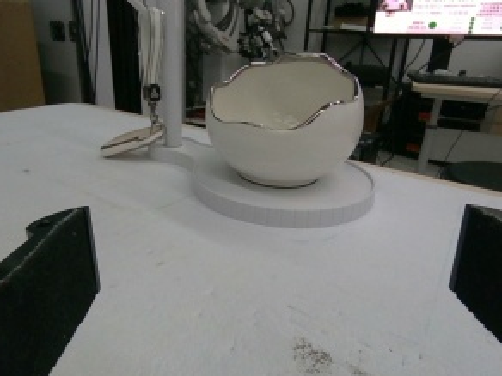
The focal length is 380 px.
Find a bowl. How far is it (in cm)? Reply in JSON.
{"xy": [284, 129], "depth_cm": 26.9}
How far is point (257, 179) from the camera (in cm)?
31.8
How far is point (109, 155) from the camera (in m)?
0.416
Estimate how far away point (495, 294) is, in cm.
7.5
